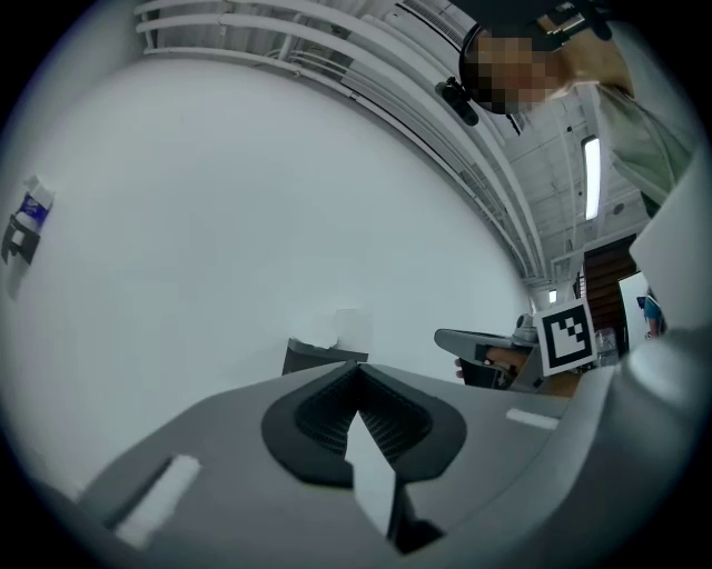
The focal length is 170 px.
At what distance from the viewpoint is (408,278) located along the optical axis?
65.6cm

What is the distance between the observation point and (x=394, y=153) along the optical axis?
918 millimetres

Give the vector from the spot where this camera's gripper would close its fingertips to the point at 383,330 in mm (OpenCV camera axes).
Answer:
(77, 101, 419)

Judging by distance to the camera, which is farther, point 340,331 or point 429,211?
point 429,211

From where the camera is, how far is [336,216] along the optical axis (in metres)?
0.546

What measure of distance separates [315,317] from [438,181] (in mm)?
1420

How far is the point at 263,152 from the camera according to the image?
456mm

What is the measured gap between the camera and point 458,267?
3.018 feet

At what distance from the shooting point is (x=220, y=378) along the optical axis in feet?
0.907

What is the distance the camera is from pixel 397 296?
59.9 centimetres

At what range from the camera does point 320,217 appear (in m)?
0.513

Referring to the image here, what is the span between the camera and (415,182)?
0.930m

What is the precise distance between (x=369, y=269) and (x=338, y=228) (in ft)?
0.566

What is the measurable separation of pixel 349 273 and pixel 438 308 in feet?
1.529

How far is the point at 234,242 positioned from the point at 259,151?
37.2 cm

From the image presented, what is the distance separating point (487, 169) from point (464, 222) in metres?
0.615

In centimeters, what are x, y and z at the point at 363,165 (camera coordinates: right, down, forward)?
(3.0, -57.0, 70.9)

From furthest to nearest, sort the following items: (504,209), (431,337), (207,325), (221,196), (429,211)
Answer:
1. (504,209)
2. (429,211)
3. (431,337)
4. (221,196)
5. (207,325)

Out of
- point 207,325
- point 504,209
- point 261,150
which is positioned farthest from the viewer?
point 504,209

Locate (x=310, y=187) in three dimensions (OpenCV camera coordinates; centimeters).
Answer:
(-15.9, -33.2, 52.2)

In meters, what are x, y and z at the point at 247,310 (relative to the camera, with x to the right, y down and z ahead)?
(-0.253, 0.063, 0.346)

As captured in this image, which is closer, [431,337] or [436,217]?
[431,337]

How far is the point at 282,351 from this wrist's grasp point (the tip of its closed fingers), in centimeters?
33.2

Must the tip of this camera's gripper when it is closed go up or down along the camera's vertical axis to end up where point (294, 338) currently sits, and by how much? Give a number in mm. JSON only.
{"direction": "down", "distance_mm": 82}

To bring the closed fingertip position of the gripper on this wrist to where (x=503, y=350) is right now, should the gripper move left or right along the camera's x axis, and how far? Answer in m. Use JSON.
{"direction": "right", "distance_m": 0.151}

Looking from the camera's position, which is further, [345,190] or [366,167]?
[366,167]

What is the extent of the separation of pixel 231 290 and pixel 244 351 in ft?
0.468
